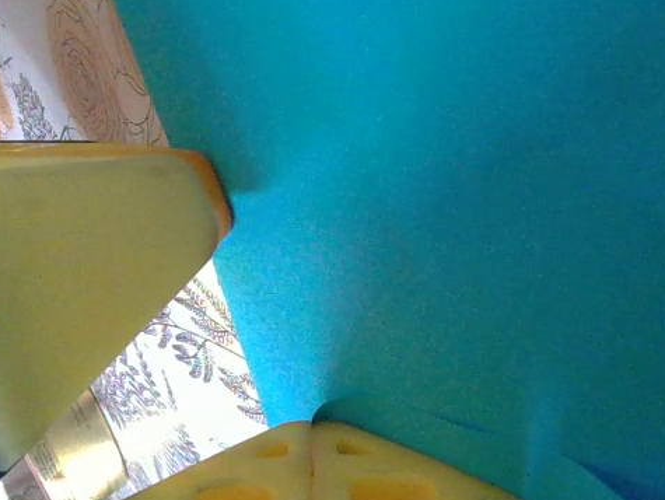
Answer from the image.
Q: Is distance camera to the spot at pixel (259, 238) smaller than 4 cm?
(A) No (B) Yes
A: A
Q: Distance from the spot at pixel (212, 3) to the spot at pixel (205, 126)?
(A) 2.0 cm (B) 3.9 cm
A: A
Q: For this image, determine the depth of the spot at pixel (83, 325).
(A) 10.0 cm (B) 6.4 cm (C) 4.1 cm
A: B
